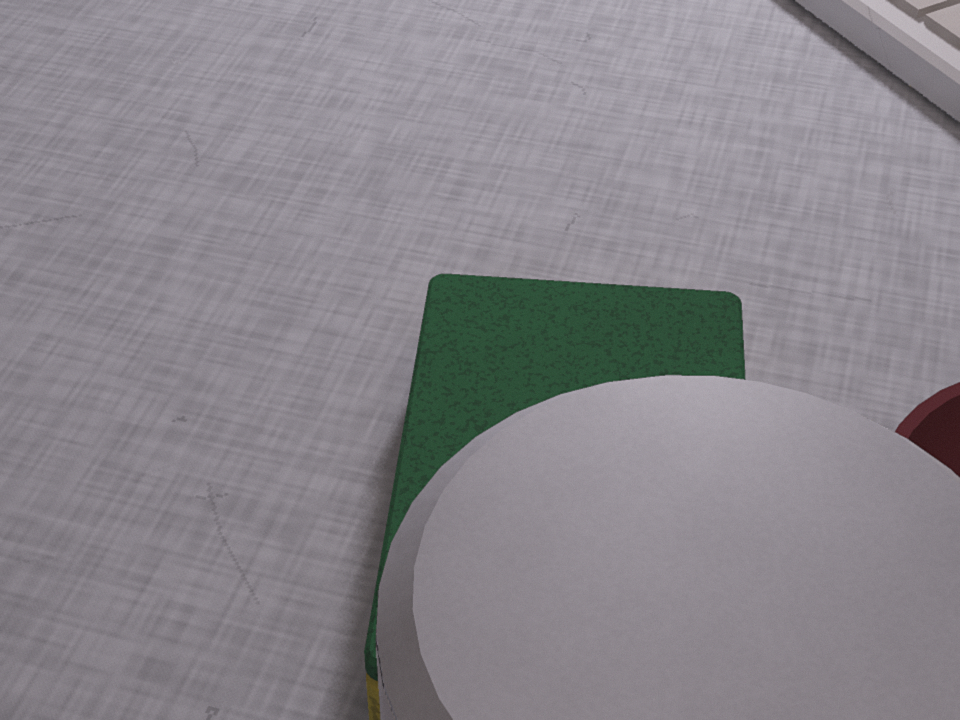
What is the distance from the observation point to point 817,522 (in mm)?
173

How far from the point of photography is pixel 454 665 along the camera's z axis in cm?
15.8

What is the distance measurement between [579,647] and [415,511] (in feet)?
0.090

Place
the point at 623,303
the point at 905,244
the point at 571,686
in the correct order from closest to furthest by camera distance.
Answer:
the point at 571,686
the point at 623,303
the point at 905,244

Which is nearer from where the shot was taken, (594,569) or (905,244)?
(594,569)

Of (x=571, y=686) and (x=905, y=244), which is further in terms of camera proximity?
(x=905, y=244)

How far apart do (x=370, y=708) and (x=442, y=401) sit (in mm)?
64

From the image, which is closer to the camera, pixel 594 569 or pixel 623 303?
pixel 594 569

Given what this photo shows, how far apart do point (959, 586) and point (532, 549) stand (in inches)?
1.81

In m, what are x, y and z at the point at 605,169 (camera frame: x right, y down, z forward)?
(0.033, -0.050, 0.404)

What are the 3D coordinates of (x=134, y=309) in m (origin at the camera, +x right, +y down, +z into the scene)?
(-0.081, -0.012, 0.363)

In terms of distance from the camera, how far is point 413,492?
0.289 meters

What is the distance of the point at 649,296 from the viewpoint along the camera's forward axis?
330mm

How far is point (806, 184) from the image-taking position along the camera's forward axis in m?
0.400

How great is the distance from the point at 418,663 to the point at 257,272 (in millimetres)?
225

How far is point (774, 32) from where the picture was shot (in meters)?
0.454

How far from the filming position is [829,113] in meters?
0.424

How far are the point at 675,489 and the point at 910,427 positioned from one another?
0.150m

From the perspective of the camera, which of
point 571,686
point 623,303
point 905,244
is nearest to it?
point 571,686

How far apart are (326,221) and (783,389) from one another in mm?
217

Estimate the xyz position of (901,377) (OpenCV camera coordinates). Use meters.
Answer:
(0.095, 0.004, 0.348)

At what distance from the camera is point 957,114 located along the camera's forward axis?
0.418 metres

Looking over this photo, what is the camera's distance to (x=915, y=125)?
1.378ft
